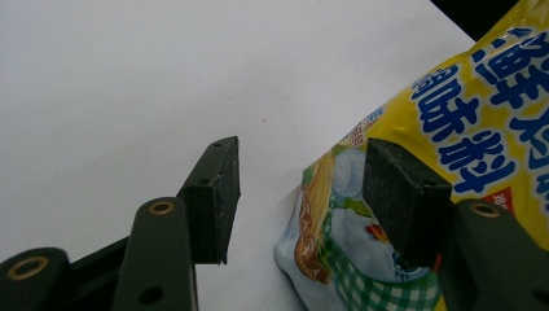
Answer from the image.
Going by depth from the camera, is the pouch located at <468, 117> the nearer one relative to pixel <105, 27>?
Yes
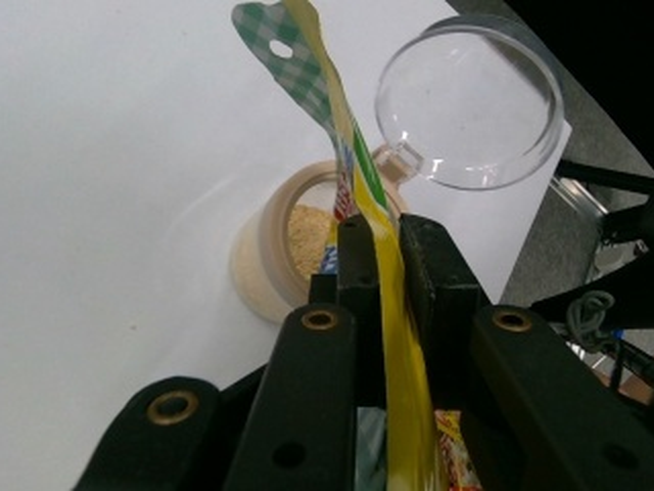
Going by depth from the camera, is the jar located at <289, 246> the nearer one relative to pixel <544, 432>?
No
